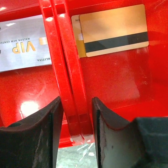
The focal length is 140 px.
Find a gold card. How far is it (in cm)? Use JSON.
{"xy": [114, 29], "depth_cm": 17.5}
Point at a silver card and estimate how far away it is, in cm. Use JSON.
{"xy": [13, 49], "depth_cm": 16.0}
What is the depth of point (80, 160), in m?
0.212
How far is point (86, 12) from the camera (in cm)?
17.0
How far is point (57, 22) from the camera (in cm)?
10.6
